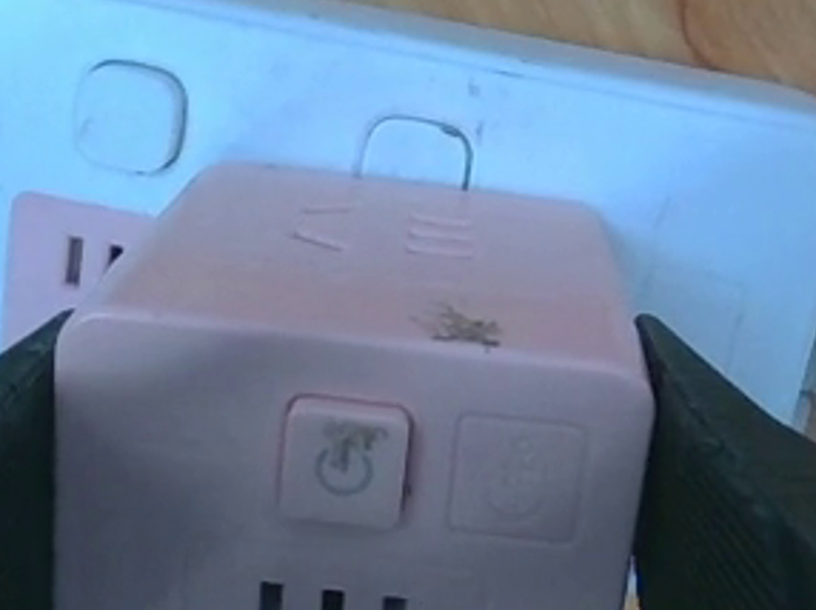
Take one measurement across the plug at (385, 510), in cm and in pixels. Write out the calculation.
Real size ≈ 5.7 cm
Edge pixels: (59, 470), (628, 541)
Apparent size = √((628 − 59)² + (541 − 470)²) = 573 px
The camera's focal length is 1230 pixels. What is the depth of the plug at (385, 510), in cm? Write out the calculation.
Distance from the camera = focal length × real size ÷ apparent size = 1230 × 5.7 ÷ 573 = 12.2 cm
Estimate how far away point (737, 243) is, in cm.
17.3
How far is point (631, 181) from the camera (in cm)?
17.1
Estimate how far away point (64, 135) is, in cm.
17.6
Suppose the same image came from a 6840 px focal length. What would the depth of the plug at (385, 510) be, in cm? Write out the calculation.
Distance from the camera = focal length × real size ÷ apparent size = 6840 × 5.7 ÷ 573 = 68.0 cm
